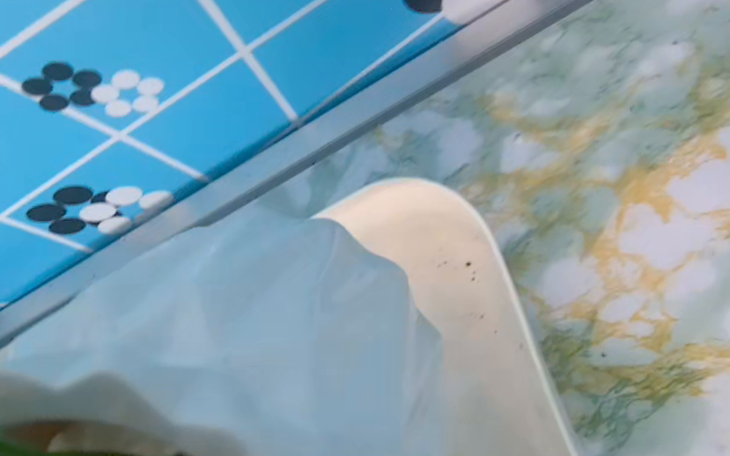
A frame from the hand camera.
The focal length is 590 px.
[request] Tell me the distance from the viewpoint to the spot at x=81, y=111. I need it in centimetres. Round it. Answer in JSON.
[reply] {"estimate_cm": 33}
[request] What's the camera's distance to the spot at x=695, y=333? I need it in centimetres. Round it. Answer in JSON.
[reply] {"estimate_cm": 30}
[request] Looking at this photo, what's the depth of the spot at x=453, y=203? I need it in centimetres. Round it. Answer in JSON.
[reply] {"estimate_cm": 28}
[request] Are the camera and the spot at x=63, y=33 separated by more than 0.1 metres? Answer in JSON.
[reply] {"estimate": true}
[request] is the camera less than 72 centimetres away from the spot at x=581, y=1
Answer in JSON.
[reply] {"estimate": true}
